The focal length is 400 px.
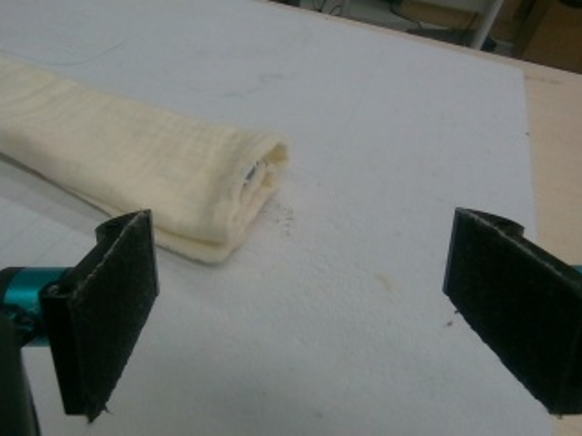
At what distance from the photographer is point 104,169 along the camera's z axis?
0.190 metres

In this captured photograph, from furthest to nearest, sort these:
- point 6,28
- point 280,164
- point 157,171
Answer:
point 6,28
point 280,164
point 157,171

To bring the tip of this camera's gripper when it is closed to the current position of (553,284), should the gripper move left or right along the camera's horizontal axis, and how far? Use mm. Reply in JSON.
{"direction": "right", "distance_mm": 47}

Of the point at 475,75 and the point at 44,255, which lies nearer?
the point at 44,255

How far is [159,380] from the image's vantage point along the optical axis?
0.467 ft

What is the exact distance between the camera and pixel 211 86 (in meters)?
0.295

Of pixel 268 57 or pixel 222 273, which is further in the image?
pixel 268 57

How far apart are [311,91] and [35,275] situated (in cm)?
26.7

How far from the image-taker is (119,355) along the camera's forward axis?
79 millimetres

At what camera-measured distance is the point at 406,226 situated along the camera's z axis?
0.217m

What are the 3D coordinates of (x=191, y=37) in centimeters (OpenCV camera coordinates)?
(-9.1, -16.5, 35.2)

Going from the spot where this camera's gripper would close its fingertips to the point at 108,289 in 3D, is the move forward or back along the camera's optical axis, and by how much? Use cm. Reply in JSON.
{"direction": "back", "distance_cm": 3.8}

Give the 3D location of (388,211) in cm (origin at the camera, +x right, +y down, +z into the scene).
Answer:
(5.3, -0.4, 22.4)

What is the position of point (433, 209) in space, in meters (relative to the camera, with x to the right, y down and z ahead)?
(0.080, -0.005, 0.229)

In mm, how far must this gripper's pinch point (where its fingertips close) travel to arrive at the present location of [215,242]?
67

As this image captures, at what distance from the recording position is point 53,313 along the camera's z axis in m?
0.062

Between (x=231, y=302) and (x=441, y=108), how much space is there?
0.773ft

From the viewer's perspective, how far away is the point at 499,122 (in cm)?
30.9

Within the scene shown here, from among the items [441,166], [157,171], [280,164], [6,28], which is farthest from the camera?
[6,28]

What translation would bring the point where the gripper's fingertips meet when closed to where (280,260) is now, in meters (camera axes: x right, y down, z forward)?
(-0.005, 0.014, 0.076)

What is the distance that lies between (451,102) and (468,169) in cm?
8.8

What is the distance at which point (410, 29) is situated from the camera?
220.6 centimetres

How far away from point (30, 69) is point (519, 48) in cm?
234.8

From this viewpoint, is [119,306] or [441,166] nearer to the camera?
[119,306]

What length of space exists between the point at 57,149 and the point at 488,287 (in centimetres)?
19.6

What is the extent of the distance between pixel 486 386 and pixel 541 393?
9.5 cm

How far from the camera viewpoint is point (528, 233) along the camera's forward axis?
226mm
